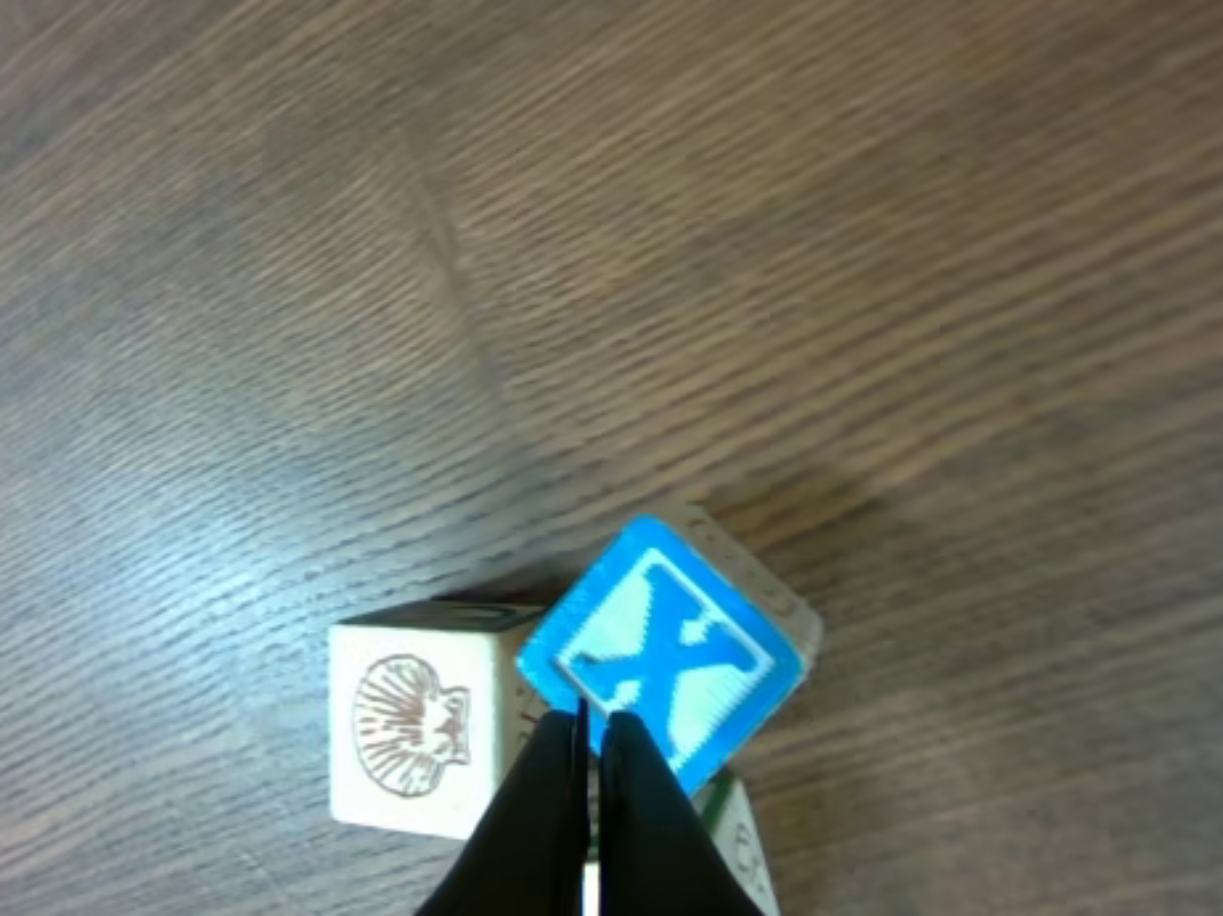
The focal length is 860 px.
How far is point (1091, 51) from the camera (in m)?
0.127
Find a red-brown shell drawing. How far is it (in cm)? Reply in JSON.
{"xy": [408, 713], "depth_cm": 12.6}
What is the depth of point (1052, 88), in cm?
12.9
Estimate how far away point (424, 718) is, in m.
0.125
